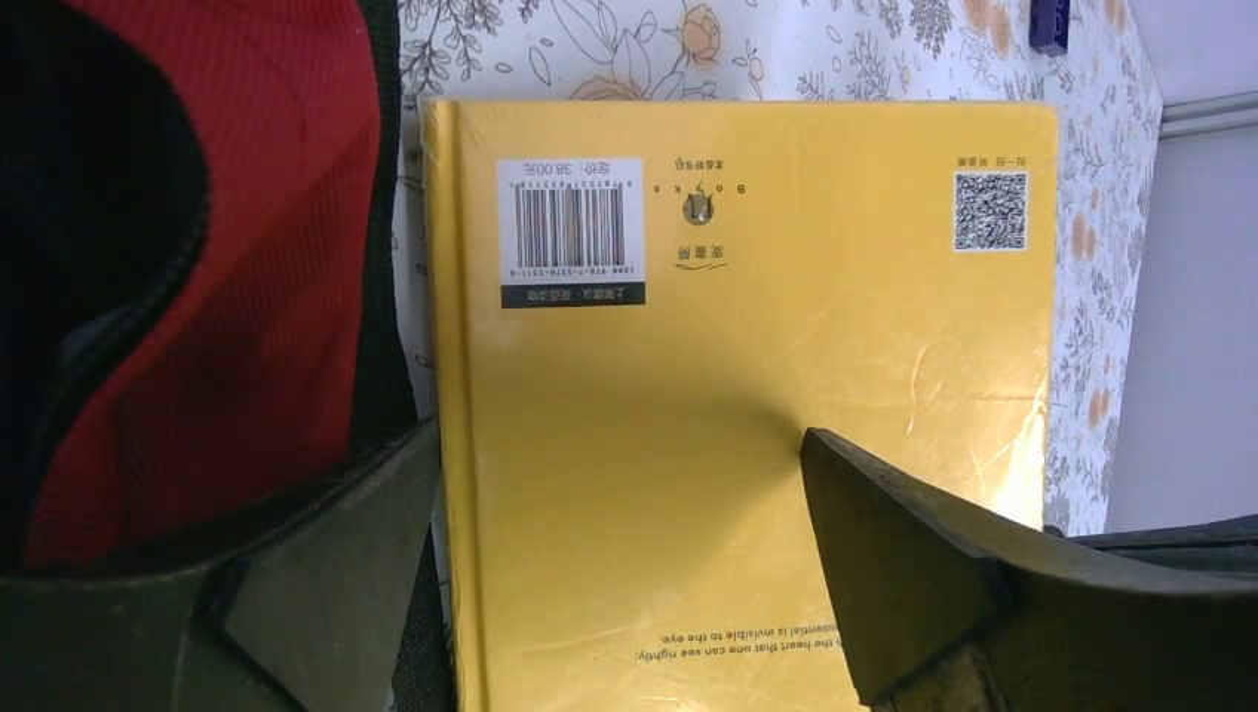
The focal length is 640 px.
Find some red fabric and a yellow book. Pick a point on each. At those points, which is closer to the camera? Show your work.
Red fabric: pixel (211, 423), depth ~ 10.5 cm
Yellow book: pixel (736, 273), depth ~ 14.1 cm
Depths: 10.5 < 14.1
Answer: red fabric
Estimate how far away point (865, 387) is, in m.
0.149
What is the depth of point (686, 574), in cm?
14.7
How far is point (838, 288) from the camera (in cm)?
14.6
